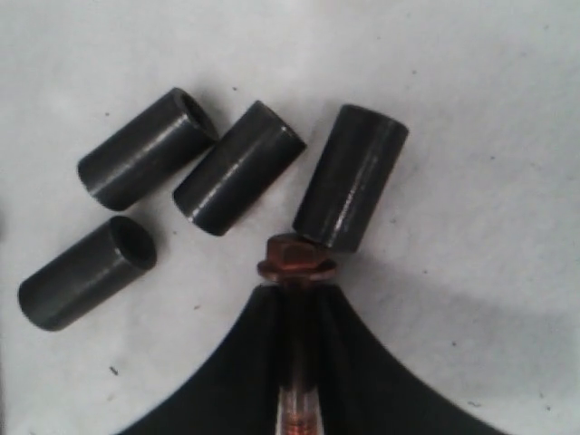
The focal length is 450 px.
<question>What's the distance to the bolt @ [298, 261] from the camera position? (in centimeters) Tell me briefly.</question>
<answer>The z-distance from the camera to the bolt @ [298, 261] is 10.6 cm.</answer>
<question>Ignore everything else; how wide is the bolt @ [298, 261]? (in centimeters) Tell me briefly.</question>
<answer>The width across the bolt @ [298, 261] works out to 1.2 cm.</answer>
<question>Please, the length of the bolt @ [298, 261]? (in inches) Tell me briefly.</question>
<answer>The actual length of the bolt @ [298, 261] is close to 0.6 in.</answer>
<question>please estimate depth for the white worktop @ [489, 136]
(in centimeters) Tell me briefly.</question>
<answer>The distance from the camera to the white worktop @ [489, 136] is 11.5 cm.</answer>
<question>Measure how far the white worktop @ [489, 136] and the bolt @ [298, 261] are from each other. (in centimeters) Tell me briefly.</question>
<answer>The estimated distance from the bolt @ [298, 261] to the white worktop @ [489, 136] is 5.8 cm.</answer>
